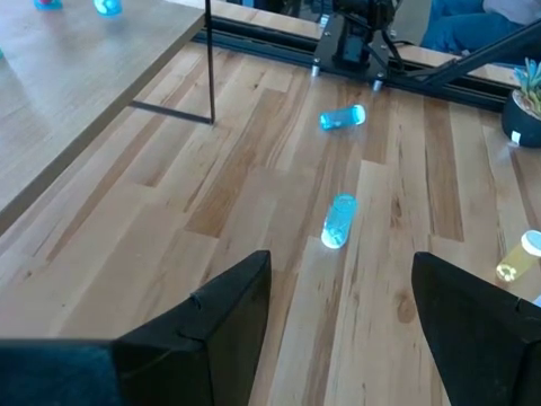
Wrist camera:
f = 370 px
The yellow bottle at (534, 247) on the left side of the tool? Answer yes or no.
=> no
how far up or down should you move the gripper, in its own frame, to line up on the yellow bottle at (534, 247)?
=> 4.0 in down
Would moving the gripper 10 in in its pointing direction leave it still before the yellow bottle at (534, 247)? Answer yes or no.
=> no
